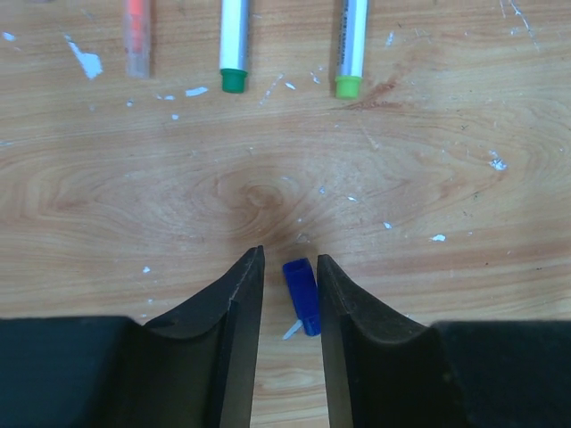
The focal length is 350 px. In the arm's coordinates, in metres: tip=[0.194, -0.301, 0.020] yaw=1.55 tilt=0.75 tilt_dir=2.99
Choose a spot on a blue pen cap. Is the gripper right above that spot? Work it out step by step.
Blue pen cap: at (302, 292)
Going straight down, the gripper lands at: (288, 258)
Gap right in the image ~ 0.006 m
Gap up in the image ~ -0.013 m
Image right, in the arm's axes = (cos(yaw), sin(yaw)) = (cos(1.55), sin(1.55)) = (0.021, 1.000)
Image up, in the arm's axes = (-sin(yaw), cos(yaw)) = (-1.000, 0.021)
Move = gap right * image right + gap up * image up = 0.006 * (0.021, 1.000) + (-0.013) * (-1.000, 0.021) = (0.013, 0.006) m
Goal = tip + move = (0.194, -0.301) + (0.013, 0.006) = (0.207, -0.295) m
Length of the move = sqrt(0.013**2 + 0.006**2) = 0.014 m
Lined up (within 0.02 m)? 0.014 < 0.02, so yes
